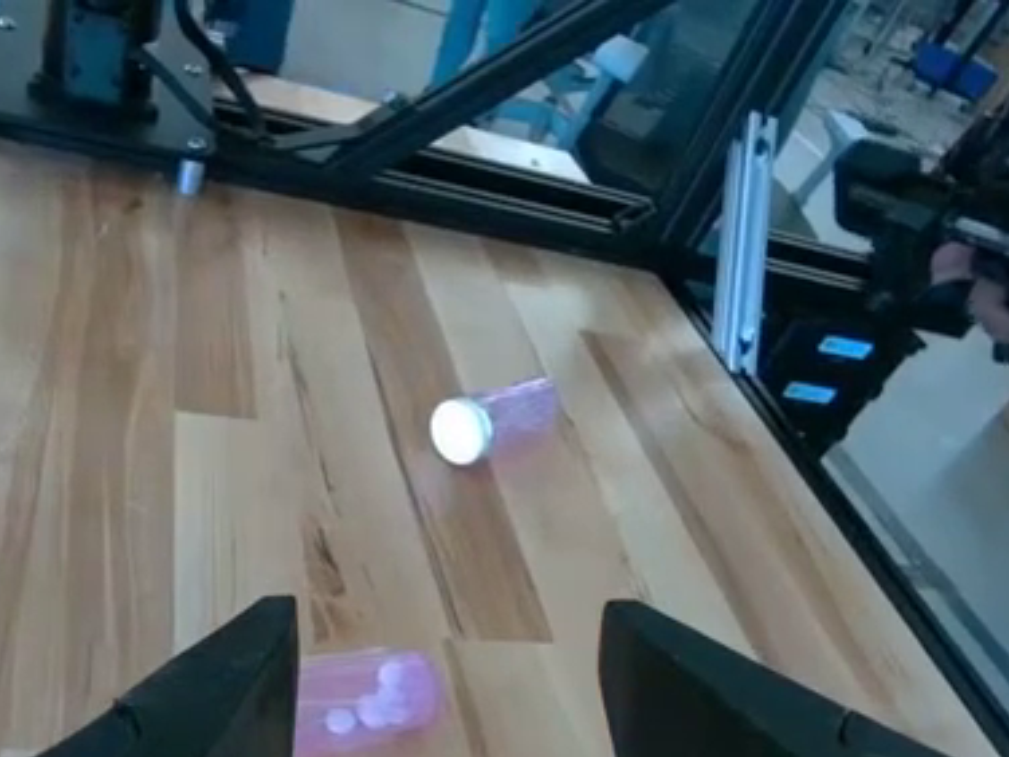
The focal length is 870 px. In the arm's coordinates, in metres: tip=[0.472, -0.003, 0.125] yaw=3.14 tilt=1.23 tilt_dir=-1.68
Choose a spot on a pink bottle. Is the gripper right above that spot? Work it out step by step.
Pink bottle: at (366, 688)
Spot straight below the gripper: below the image
Offset right in the image ≈ 0.015 m
Offset up in the image ≈ 0.076 m
Image right, in the arm's axes = (cos(yaw), sin(yaw)) = (cos(3.14), sin(3.14)) = (-1.000, 0.002)
Image up, in the arm's axes = (-sin(yaw), cos(yaw)) = (-0.002, -1.000)
Move = offset right × image right + offset up × image up = 0.015 × (-1.000, 0.002) + 0.076 × (-0.002, -1.000) = (-0.015, -0.076) m
Target = tip + move = (0.472, -0.003) + (-0.015, -0.076) = (0.457, -0.079) m
Length of the move = √((-0.015)² + (-0.076)²) = 0.077 m
Lined up (within 0.02 m)? 0.077 ≥ 0.02, so no
